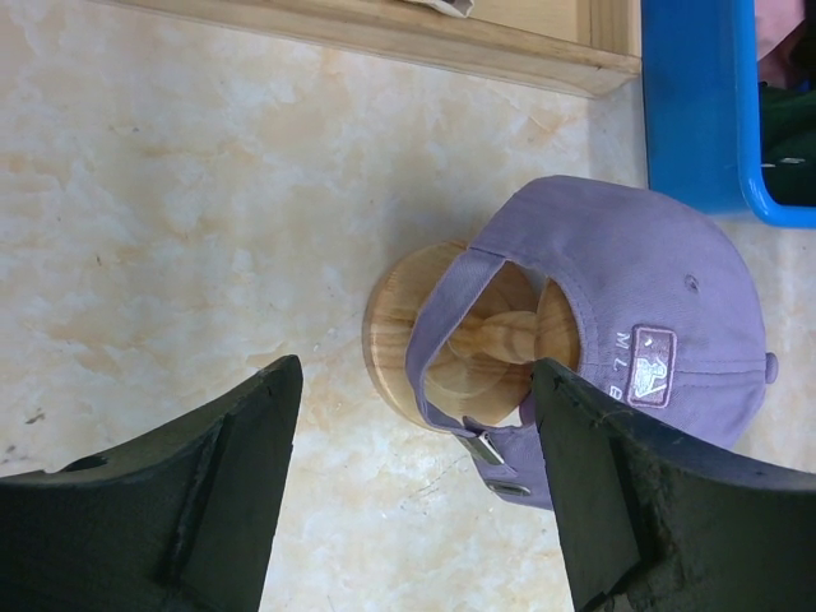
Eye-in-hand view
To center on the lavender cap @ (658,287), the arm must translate right.
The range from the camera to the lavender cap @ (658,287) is 0.192 meters.
